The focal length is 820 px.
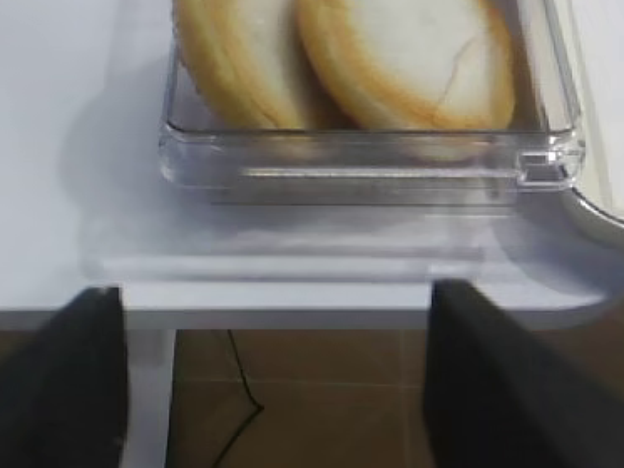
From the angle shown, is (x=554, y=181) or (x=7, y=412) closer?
(x=7, y=412)

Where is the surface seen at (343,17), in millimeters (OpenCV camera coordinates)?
(11, -73, 274)

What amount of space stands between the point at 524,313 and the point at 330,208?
0.256ft

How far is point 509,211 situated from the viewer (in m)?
0.310

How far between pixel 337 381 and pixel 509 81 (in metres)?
0.841

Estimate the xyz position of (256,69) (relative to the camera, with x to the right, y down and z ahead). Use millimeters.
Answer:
(-19, -55, 272)

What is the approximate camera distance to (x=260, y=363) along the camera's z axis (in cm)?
111.7

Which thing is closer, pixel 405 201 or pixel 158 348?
pixel 405 201

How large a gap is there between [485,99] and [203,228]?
11.3 centimetres

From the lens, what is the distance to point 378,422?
1.078m

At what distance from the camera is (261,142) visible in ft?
0.856

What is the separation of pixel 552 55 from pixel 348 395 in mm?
846

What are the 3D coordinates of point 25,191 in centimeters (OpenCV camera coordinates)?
(-11.1, -1.6, 31.2)

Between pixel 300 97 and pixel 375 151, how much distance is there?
0.037 metres

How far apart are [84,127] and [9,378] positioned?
10.11 inches

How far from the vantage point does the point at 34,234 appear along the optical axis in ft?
0.990

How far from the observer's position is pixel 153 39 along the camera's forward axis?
0.359 m

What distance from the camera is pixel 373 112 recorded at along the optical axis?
0.886 ft

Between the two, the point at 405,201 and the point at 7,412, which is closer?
the point at 7,412

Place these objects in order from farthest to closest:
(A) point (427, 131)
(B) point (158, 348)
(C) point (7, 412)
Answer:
(B) point (158, 348) > (A) point (427, 131) > (C) point (7, 412)

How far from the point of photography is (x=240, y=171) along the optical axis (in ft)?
0.880

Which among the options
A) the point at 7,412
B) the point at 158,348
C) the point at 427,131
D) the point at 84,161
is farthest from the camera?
the point at 158,348

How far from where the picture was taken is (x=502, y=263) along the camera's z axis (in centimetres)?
29.9
